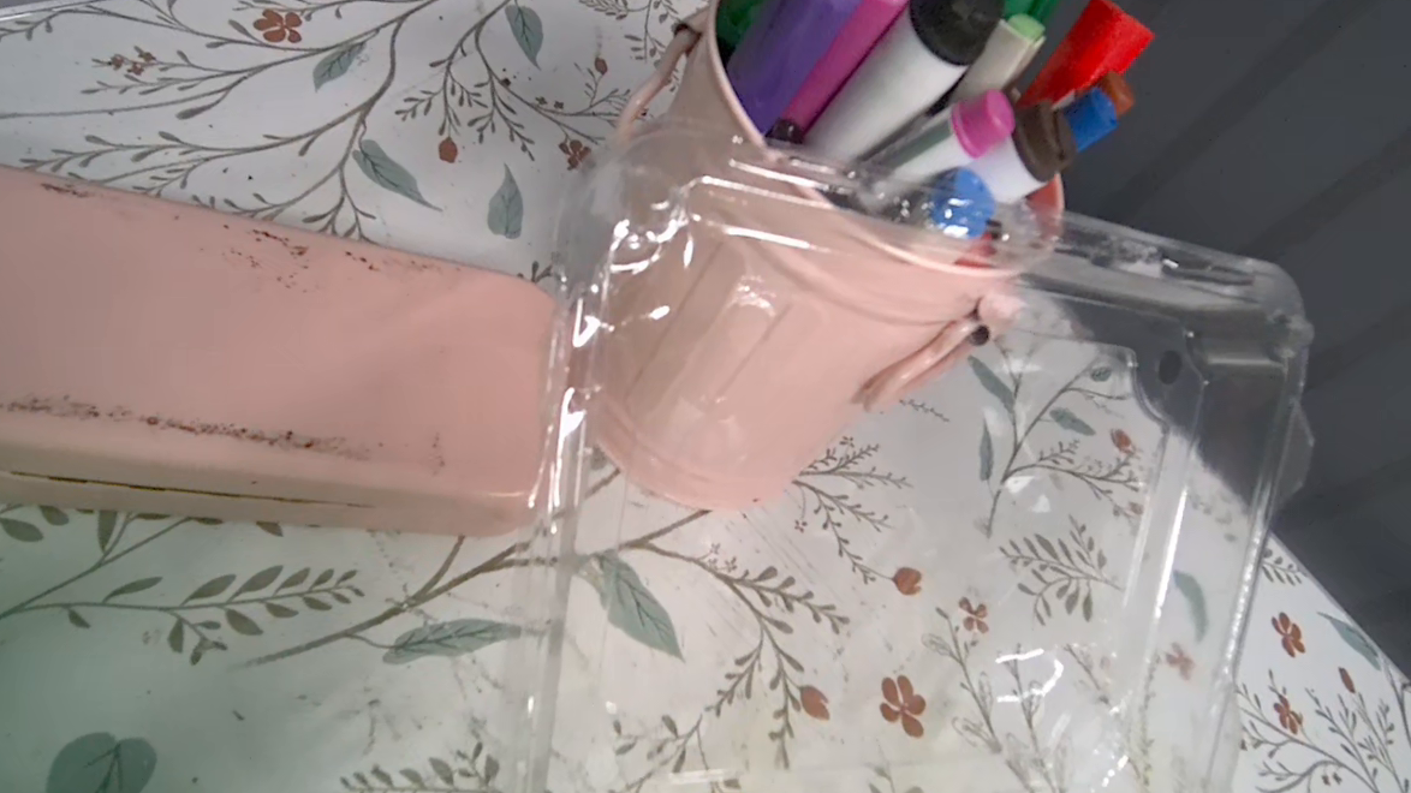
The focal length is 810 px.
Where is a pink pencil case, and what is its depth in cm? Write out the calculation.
Location: (29, 337)
Edges: (141, 510), (169, 200)
Span in pixels = √((169 - 141)² + (510 - 200)²) = 311 px
Real span ≈ 7.2 cm
Depth = focal length × real span / span in pixels = 810 × 7.2 / 311 = 18.8 cm
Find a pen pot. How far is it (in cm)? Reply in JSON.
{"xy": [783, 311], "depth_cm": 18.0}
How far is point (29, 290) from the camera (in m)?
0.179
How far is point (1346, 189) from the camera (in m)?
0.342
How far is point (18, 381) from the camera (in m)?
0.169
